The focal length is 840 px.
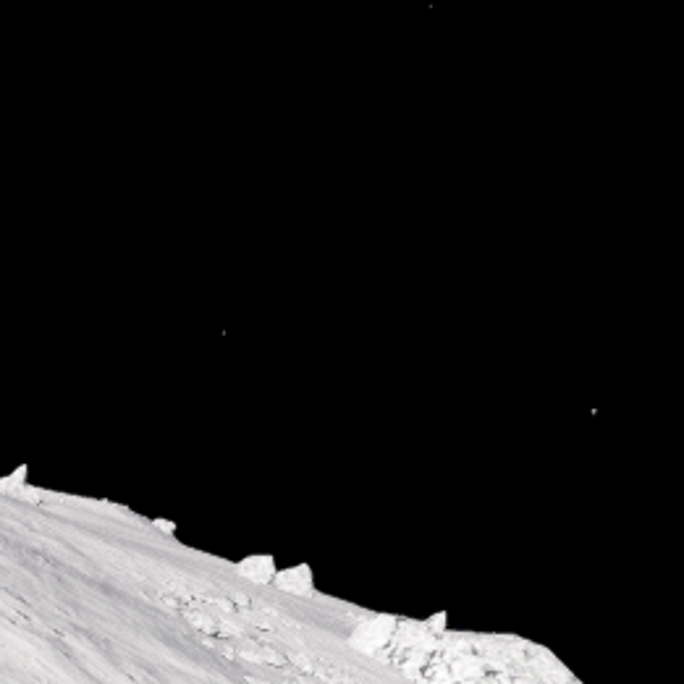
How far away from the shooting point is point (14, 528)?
109 ft

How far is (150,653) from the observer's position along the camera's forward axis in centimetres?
2443

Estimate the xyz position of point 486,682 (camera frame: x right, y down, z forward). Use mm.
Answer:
(6835, 16347, 36882)

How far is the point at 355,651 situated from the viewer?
128ft

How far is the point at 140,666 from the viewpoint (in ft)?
74.4

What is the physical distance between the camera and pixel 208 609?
111 feet

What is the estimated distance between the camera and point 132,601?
97.7ft

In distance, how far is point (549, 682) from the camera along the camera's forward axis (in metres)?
38.2

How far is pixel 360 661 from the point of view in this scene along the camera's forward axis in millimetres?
37321

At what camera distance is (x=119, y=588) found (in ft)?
102
